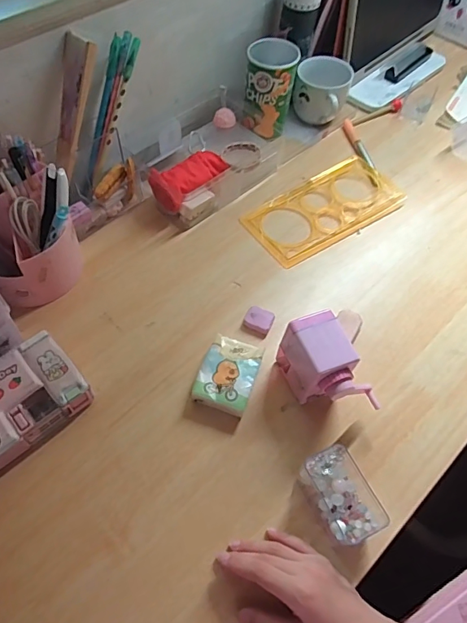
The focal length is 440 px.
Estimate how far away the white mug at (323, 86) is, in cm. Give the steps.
Endpoints: (321, 55), (321, 125)
Actual size ≈ 10.2 cm
Size in pixels = 125 - 55 = 70 px
Distance = focal length × actual size / size in pixels = 440 × 10.2 / 70 = 64.1 cm
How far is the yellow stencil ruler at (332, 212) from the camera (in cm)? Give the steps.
Endpoints: (261, 246), (386, 178)
Actual size ≈ 18.8 cm
Size in pixels = √((386 - 261)² + (246 - 178)²) = 142 px
Distance = focal length × actual size / size in pixels = 440 × 18.8 / 142 = 58.3 cm
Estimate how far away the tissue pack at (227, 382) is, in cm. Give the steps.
Endpoints: (238, 340), (214, 408)
Actual size ≈ 7.2 cm
Size in pixels = √((238 - 214)² + (408 - 340)²) = 72 px
Distance = focal length × actual size / size in pixels = 440 × 7.2 / 72 = 44.0 cm
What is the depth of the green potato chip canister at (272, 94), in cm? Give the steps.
Endpoints: (279, 37), (256, 134)
Actual size ≈ 14.0 cm
Size in pixels = √((279 - 256)² + (134 - 37)²) = 100 px
Distance = focal length × actual size / size in pixels = 440 × 14.0 / 100 = 61.6 cm
